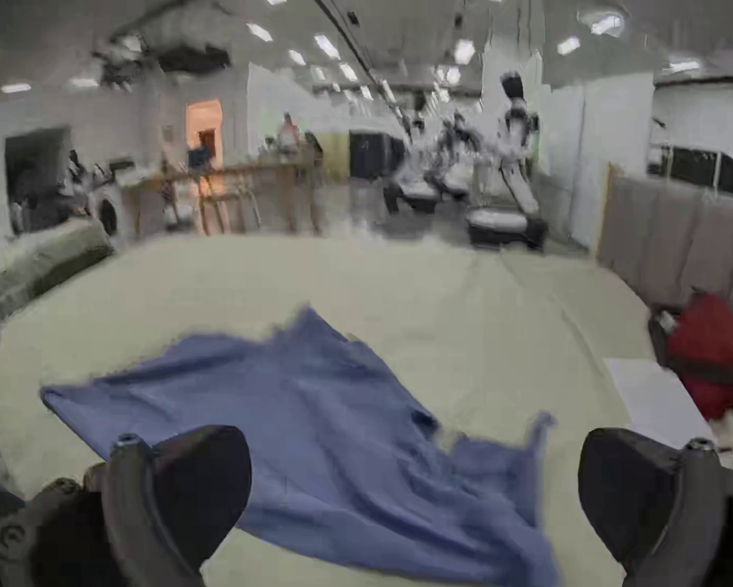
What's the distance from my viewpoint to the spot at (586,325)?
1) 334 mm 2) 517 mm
2
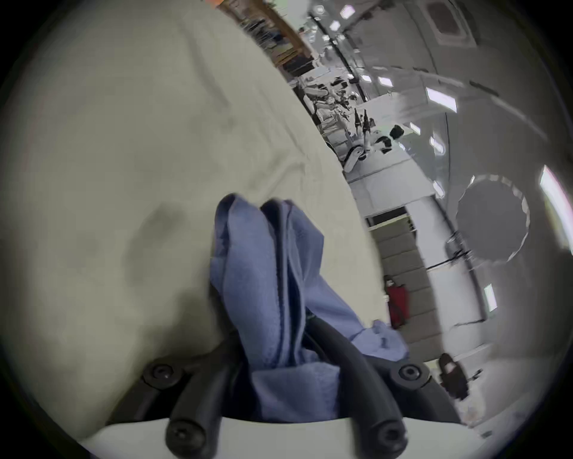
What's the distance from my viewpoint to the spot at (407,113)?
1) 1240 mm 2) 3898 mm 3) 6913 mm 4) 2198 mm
2
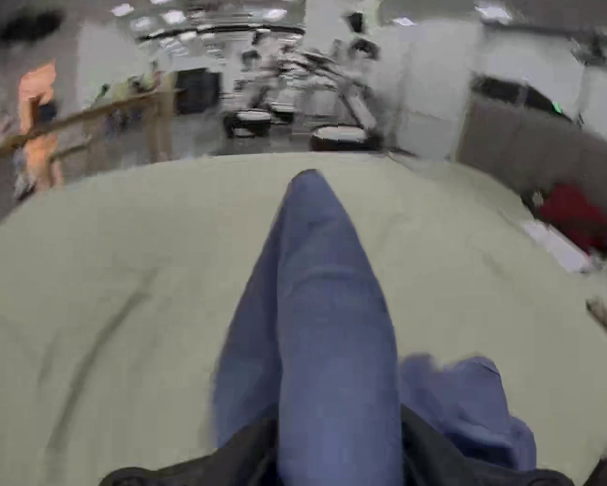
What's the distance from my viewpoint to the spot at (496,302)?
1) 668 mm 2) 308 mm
2
